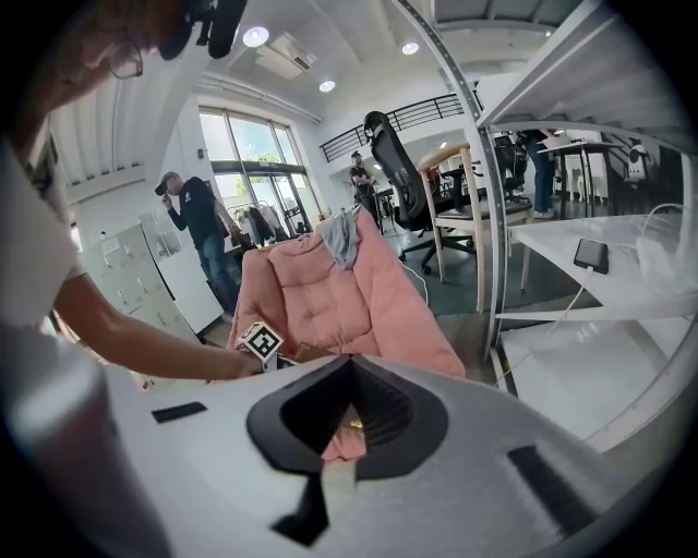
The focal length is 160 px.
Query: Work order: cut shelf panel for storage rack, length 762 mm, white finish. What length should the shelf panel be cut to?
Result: The shelf panel should be cut to 762 mm.
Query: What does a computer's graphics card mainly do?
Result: A graphics card mainly produces the images that are shown on the screen.
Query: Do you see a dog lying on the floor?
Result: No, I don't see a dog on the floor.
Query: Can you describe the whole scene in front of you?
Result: I see a bright, high-ceilinged indoor space with tall windows and several people. A cushioned pink chair with a grey cloth draped over it sits in the middle, and a person close to me on the left is reaching toward it. White shelves stand on the right, with more chairs and tables in the background.
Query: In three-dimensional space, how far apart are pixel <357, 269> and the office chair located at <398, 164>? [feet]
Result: About 3 ft
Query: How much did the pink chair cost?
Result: I can't tell from the photo.
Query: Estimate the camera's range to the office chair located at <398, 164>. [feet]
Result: About 3 ft
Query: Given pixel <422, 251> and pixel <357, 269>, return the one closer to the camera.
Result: Pixel <357, 269>
